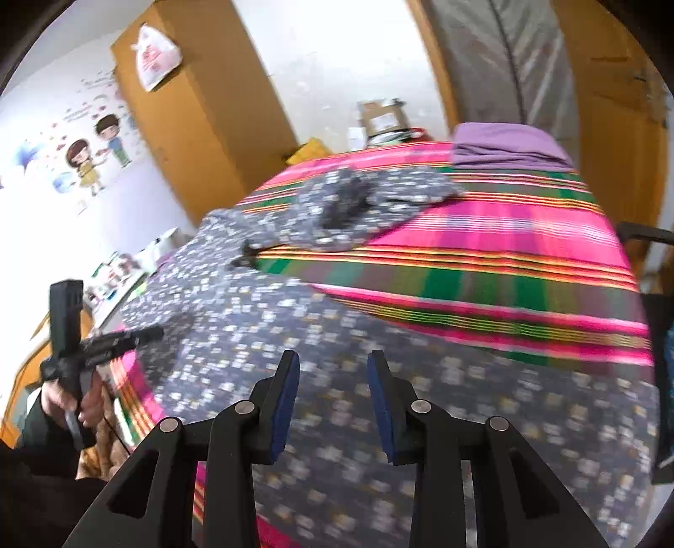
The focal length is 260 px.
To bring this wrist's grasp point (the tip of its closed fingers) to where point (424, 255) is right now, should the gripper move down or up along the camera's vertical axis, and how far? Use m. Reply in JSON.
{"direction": "up", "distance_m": 0.070}

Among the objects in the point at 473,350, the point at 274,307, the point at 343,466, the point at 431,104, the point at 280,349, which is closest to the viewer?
the point at 343,466

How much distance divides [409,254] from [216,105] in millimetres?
1355

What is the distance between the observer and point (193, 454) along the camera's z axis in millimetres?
62

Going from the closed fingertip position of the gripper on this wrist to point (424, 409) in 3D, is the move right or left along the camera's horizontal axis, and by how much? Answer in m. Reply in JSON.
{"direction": "right", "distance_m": 0.027}

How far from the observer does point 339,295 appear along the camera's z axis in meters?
0.248

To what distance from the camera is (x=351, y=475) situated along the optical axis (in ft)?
0.407

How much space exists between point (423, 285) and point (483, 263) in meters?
0.062

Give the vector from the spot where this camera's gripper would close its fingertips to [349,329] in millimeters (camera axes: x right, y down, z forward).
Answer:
(9, -5, 76)

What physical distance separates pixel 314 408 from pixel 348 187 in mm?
252

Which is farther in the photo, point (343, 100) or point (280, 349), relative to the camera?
point (343, 100)

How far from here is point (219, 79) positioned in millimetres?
945

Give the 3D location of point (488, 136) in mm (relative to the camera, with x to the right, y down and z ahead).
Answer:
(278, -278, 354)

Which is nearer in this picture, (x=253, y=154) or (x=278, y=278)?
(x=278, y=278)

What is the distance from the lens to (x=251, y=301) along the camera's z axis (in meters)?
0.273

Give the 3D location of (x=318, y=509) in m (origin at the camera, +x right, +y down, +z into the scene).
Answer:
(-0.010, 0.129, 0.112)

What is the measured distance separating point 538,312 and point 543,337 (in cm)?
2.3

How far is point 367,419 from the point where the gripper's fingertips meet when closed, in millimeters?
52

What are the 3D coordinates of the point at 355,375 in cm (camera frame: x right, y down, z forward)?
(1.4, 6.0, 17.5)

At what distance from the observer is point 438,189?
285mm

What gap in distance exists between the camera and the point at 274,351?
8.67 inches

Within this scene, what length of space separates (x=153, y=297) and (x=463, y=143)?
25.03 inches

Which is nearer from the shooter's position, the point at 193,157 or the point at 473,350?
the point at 473,350

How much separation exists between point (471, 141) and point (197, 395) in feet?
1.770

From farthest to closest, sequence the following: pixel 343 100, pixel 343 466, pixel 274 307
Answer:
pixel 343 100, pixel 274 307, pixel 343 466

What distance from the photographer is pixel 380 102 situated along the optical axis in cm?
108.7

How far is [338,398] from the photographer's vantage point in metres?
0.166
